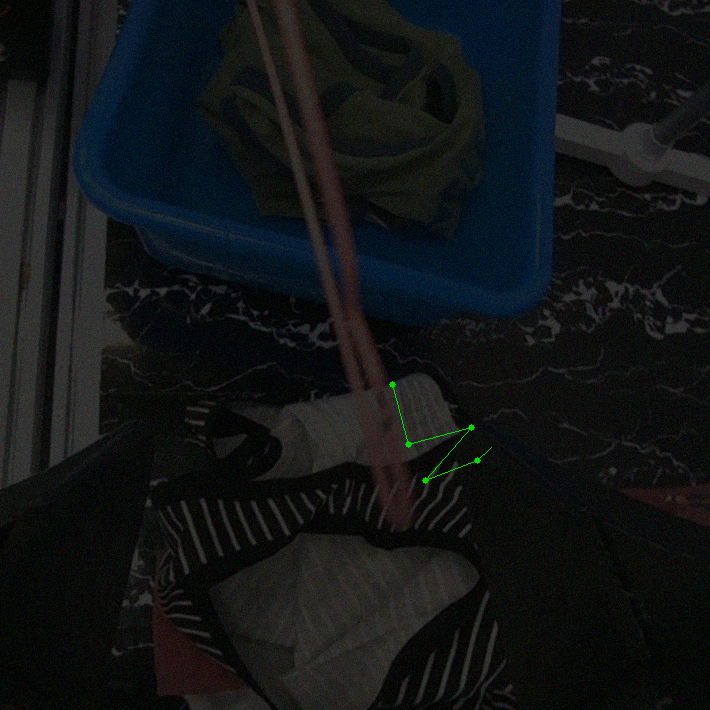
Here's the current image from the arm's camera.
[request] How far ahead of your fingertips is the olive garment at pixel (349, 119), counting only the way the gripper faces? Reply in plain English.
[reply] 13.3 inches.
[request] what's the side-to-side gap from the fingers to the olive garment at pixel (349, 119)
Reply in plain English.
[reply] Just about 1.3 inches right.
